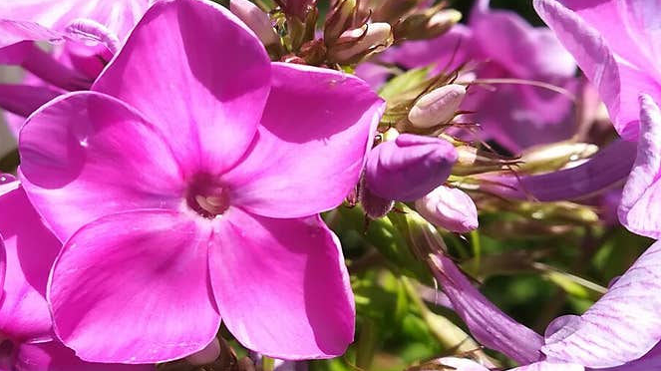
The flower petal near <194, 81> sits 11 cm from the camera.
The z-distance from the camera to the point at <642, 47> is 12 cm.
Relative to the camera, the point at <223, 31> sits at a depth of 11 cm.
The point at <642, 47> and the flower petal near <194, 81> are 4 cm apart.
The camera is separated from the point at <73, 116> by 11 cm.
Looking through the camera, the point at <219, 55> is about 11 cm away.
